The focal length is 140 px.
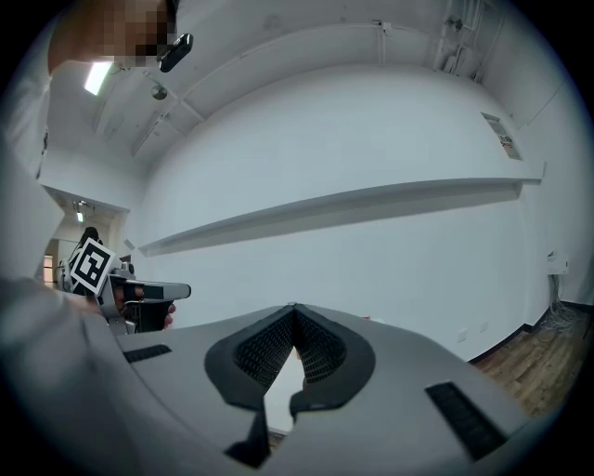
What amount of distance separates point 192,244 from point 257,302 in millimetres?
944

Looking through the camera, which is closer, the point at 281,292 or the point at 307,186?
the point at 307,186

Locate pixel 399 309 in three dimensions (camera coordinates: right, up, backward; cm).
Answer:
(63.2, -45.3, -69.0)

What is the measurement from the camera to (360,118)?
0.774 m

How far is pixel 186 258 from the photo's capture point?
4.201ft

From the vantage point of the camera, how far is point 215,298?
108.9 cm

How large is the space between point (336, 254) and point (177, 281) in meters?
1.728

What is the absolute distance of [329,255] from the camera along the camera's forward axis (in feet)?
2.863

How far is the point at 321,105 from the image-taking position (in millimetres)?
880

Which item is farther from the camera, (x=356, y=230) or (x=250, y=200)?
(x=250, y=200)

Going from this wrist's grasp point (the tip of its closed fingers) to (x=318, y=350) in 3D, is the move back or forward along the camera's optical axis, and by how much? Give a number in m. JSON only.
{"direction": "back", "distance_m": 0.032}

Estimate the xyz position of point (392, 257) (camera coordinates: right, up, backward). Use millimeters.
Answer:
(583, -138, -756)

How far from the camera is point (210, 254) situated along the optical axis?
1173mm

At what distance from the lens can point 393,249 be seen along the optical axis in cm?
76.0

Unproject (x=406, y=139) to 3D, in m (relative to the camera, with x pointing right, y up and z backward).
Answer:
(0.709, 0.618, -0.666)

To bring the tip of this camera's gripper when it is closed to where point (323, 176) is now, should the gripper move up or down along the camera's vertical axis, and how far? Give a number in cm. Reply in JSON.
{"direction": "up", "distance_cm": 40.7}

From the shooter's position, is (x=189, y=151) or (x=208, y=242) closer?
(x=208, y=242)

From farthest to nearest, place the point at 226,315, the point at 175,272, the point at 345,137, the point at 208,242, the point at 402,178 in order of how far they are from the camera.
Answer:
the point at 175,272 → the point at 208,242 → the point at 226,315 → the point at 345,137 → the point at 402,178

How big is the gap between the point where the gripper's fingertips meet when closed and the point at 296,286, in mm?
848

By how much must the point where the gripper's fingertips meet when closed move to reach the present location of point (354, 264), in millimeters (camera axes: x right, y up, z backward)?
(361, -127, -713)

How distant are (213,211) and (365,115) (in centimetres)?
136.0

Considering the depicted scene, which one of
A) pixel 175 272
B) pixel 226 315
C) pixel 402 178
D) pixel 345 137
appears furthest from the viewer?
pixel 175 272

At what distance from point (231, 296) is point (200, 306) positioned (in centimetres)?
45.9

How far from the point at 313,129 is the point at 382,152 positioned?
50.4 centimetres

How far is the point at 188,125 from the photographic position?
138.1 centimetres

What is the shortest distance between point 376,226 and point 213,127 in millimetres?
1950

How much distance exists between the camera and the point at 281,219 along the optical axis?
1006 millimetres
